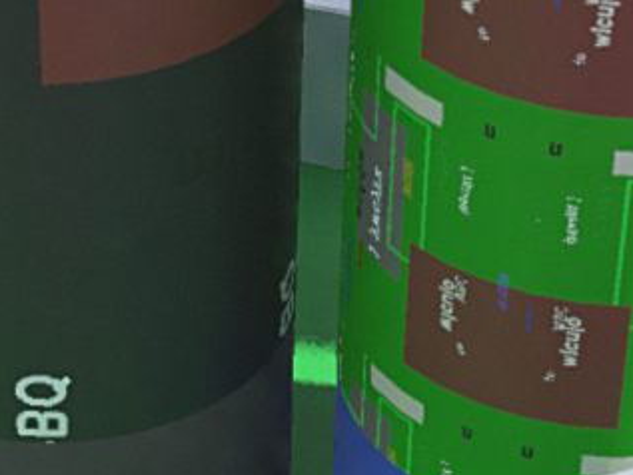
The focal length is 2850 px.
What's the distance to the point at [210, 72] from the camera position in mm?
It's 397 mm away.
is the point at [546, 92] closer than 150 mm to the camera
(Y/N)
N.
What's the depth to the point at [394, 384] in mm?
Its depth is about 415 mm.
What's the distance from my viewpoint to the point at [552, 312] in mm?
That's 390 mm.
Give me the range from the camera to the point at [410, 226]. Report lengths in mm.
Close to 397 mm.
depth of the point at [396, 184]
Report lengths in mm.
Approximately 396 mm.
